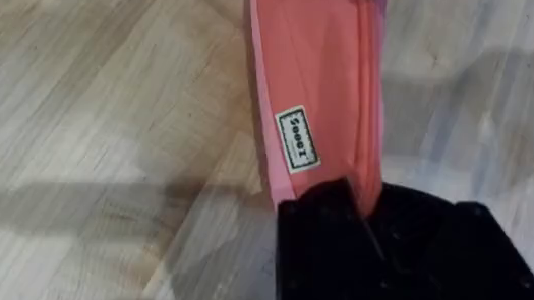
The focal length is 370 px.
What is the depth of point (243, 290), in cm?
23.4
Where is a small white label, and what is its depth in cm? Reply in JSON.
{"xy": [298, 139], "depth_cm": 21.5}
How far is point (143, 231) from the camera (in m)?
0.220
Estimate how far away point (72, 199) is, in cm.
21.1
